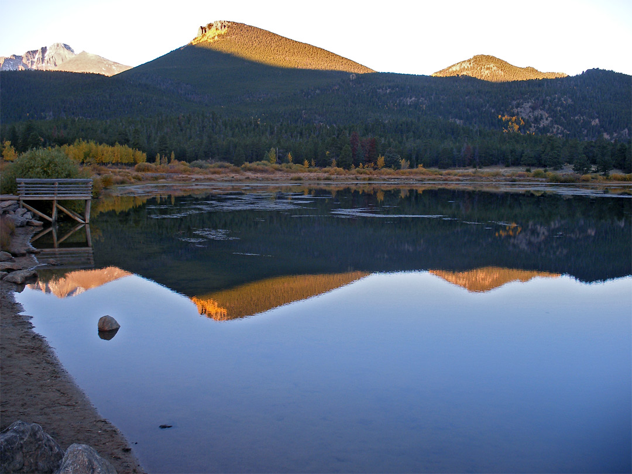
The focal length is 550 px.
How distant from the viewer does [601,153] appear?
2928 inches

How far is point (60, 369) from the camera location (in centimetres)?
725

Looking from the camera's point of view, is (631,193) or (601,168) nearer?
(631,193)

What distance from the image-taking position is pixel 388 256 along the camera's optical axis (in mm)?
16766

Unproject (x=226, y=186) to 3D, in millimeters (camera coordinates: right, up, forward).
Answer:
(-8867, 5029, 54844)

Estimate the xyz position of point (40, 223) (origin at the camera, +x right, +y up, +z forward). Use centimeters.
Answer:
(-1091, 52, 2183)

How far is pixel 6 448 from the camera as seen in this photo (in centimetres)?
442

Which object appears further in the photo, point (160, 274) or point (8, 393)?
point (160, 274)

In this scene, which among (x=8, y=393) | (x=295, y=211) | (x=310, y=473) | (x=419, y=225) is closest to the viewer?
(x=310, y=473)

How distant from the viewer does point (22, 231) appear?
1967cm

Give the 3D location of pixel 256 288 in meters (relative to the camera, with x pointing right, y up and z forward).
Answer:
(-1.33, -1.13, 12.22)

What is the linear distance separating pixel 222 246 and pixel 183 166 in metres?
59.2

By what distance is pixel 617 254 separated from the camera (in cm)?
1803

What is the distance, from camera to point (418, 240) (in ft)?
65.2

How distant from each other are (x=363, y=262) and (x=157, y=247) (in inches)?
259

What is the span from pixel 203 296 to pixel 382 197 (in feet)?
99.5

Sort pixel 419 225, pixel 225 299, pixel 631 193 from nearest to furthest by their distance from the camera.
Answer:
pixel 225 299 < pixel 419 225 < pixel 631 193

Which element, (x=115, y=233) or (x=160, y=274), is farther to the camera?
(x=115, y=233)

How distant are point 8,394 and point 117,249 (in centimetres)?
1136

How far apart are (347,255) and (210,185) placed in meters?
39.9

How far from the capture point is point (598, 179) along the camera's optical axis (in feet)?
223

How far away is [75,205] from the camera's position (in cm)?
2442

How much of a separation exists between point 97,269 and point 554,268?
12331 mm
